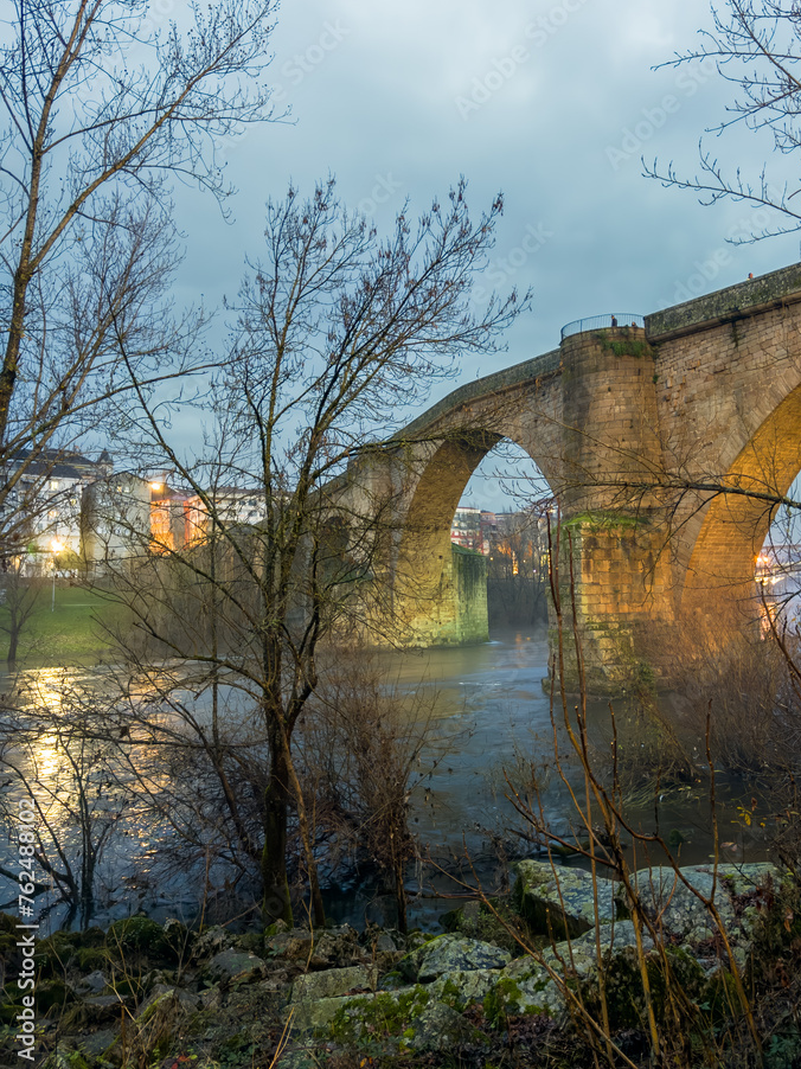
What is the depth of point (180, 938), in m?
5.117
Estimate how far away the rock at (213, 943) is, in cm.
467.2
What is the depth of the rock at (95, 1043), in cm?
342.0
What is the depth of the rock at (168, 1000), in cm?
366.4
